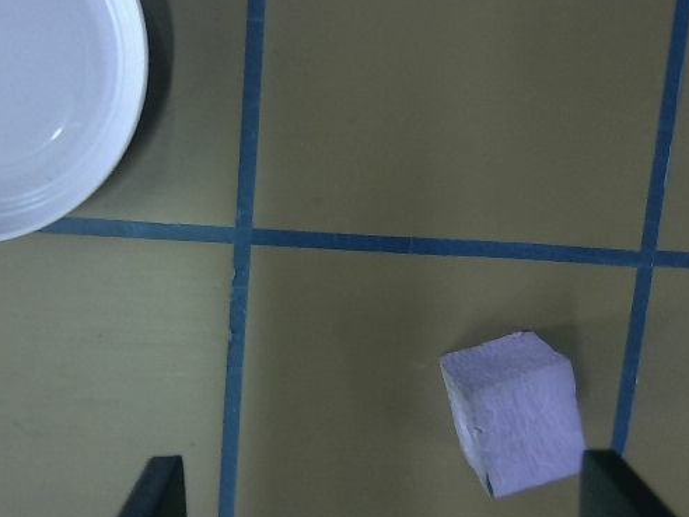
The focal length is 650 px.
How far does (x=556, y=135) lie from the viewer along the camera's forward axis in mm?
374

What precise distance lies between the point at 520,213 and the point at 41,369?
0.30 metres

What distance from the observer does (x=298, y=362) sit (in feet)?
1.28

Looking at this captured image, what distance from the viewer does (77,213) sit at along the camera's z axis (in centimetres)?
36.4

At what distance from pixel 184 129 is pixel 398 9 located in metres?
0.14

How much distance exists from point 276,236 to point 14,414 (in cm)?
18.9

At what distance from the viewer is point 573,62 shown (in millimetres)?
367

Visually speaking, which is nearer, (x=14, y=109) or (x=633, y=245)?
(x=14, y=109)

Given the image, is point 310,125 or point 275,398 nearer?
point 310,125

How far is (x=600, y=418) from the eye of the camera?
409 mm

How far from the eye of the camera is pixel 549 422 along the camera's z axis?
34.4 centimetres

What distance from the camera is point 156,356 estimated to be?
1.257ft

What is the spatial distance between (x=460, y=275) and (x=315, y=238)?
0.09 metres

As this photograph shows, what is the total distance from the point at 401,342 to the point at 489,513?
12.6 centimetres

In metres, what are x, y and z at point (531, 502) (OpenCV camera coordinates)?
(0.117, 0.153, 0.416)

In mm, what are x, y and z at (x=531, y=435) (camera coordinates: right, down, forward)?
(98, 92, 345)

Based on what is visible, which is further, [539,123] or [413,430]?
[413,430]

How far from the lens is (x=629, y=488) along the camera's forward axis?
128mm

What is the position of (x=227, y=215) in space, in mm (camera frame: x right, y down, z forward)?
(-67, -25, 370)

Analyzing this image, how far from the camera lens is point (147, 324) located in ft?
1.24

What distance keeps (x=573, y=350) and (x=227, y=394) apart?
0.21 m
